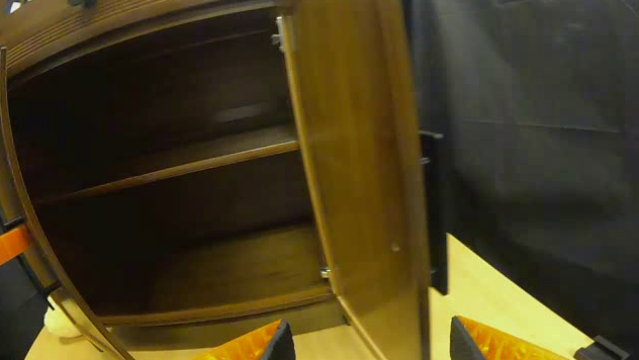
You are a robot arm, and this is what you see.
| 3D dist point (332, 138) to point (143, 191) | 24.2 inches |
| point (364, 5) range from camera | 5.5 inches |
| Euclidean point (248, 355)–point (141, 45) | 18.4 inches |
| proximity winner point (580, 295) vs point (248, 355) | point (248, 355) |
| camera range to point (143, 191) | 27.2 inches |
| point (141, 45) observed depth | 15.0 inches |
